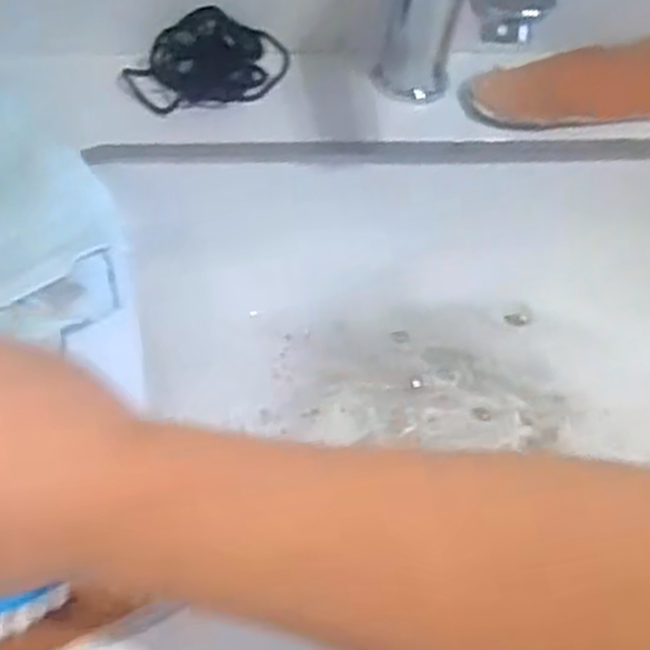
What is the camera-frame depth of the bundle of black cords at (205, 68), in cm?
55.5
